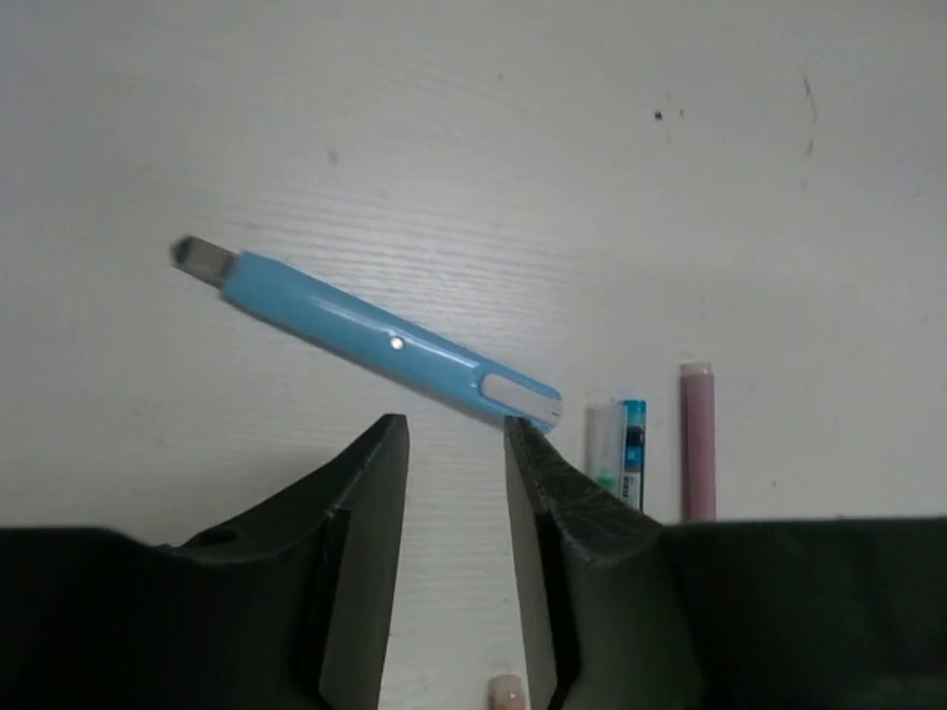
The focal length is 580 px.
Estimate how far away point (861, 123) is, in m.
0.32
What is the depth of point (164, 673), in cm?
4.4
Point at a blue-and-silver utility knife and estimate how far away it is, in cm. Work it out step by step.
Position in the image: (264, 287)
Endpoints: (173, 245), (556, 422)
Size in the image = sqrt((556 - 173)^2 + (422 - 245)^2) = 422 px
True size: about 14.3 cm
Depth = focal length * true size / size in the image = 580 * 14.3 / 422 = 19.7 cm
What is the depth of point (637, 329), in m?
0.25
